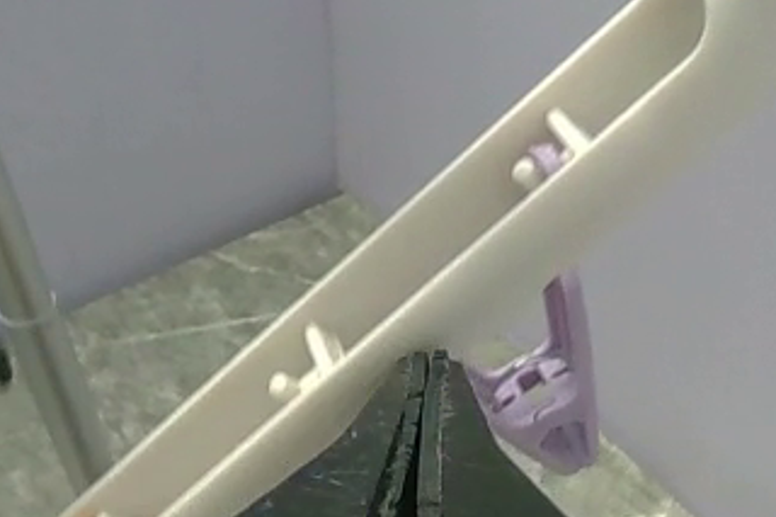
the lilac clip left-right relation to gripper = right
